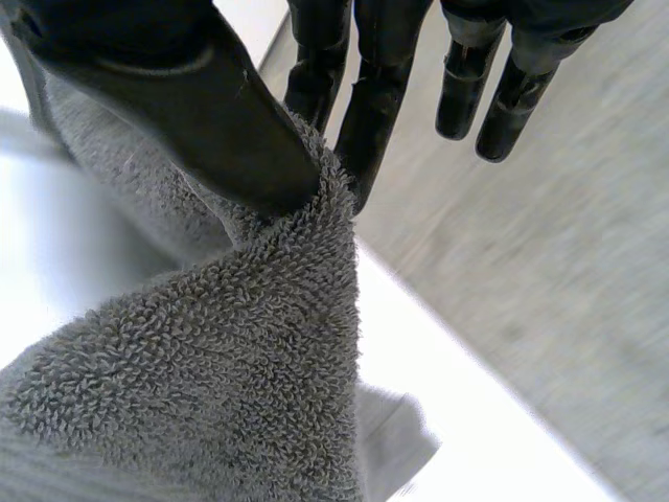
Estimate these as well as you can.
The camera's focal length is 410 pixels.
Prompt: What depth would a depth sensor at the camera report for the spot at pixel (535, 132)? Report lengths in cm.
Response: 61.3

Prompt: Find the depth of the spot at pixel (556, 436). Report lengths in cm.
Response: 57.8

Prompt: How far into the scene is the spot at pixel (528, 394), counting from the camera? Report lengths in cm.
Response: 60.7

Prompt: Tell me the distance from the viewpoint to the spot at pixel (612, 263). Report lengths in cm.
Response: 55.2

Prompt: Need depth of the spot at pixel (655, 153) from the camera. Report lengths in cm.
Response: 52.7

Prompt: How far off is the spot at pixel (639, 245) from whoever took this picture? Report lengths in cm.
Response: 53.4

